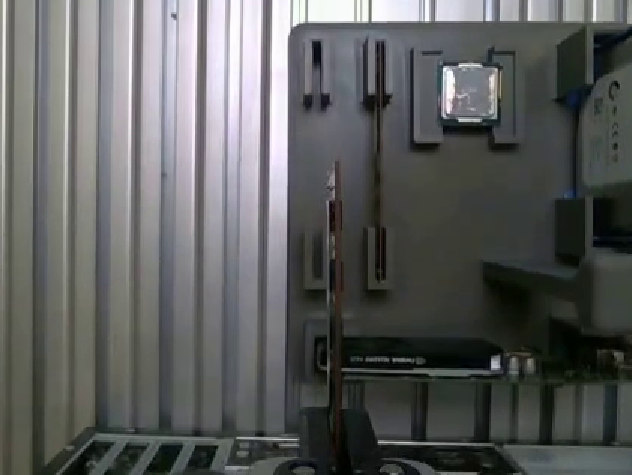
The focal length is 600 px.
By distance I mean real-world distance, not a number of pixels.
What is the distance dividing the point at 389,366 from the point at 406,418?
0.318ft

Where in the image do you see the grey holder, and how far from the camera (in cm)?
[442,223], 35.8 cm

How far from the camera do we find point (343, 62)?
1.161ft

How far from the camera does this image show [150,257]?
14.09 inches

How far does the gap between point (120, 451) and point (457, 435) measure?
20.1 centimetres

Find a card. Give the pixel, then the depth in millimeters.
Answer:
(427, 358), 287 millimeters

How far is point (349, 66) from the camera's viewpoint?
354mm

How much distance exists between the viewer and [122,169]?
1.170ft

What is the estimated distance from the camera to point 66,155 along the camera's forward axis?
1.167 ft

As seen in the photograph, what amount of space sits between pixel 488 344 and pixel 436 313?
0.054 meters

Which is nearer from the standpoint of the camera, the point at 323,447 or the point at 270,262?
the point at 323,447

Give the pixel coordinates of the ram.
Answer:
(335,313)

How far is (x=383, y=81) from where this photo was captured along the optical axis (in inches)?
13.53

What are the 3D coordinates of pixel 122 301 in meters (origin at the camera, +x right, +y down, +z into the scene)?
(-0.118, 0.039, 0.357)

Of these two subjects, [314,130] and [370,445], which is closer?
[370,445]

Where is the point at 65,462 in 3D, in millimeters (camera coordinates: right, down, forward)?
(-135, 121, 312)

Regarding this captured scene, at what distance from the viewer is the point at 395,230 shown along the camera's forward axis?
35.8 cm

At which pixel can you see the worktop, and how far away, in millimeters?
(113,178), 357 millimeters

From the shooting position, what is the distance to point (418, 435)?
367 millimetres

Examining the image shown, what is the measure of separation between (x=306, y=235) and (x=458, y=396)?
13.7 cm
